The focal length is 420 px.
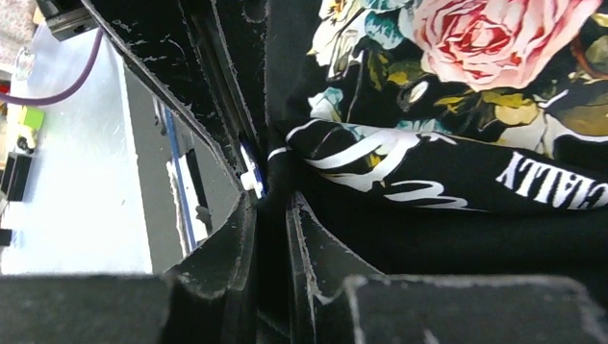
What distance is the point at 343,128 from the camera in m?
0.139

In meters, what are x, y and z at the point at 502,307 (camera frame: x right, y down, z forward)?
(0.016, 0.011, 0.034)

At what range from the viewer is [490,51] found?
160 mm

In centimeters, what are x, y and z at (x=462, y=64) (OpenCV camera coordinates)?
(6.3, -4.3, 16.7)

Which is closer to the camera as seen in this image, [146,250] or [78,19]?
[78,19]

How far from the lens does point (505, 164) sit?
0.124 meters

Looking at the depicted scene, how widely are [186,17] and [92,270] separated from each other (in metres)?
0.351

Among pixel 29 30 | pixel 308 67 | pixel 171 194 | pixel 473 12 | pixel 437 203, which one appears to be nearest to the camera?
pixel 437 203

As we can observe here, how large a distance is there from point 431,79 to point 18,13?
83.7 cm

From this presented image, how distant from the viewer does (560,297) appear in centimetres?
3.6

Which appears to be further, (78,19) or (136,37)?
(78,19)

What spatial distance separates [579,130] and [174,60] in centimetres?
12.3

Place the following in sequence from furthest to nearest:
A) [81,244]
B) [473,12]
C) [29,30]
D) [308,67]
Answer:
[29,30]
[81,244]
[308,67]
[473,12]

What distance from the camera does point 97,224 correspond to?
15.29 inches

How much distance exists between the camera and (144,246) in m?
0.318

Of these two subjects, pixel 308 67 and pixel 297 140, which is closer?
pixel 297 140

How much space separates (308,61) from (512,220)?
0.444ft

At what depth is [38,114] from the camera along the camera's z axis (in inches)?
23.46

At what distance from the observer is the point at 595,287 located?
126mm

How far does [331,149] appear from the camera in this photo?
13.7 cm

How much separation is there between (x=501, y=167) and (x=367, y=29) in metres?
0.105

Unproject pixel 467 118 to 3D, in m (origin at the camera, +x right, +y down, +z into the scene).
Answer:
(0.062, -0.021, 0.162)

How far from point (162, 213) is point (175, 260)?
41mm
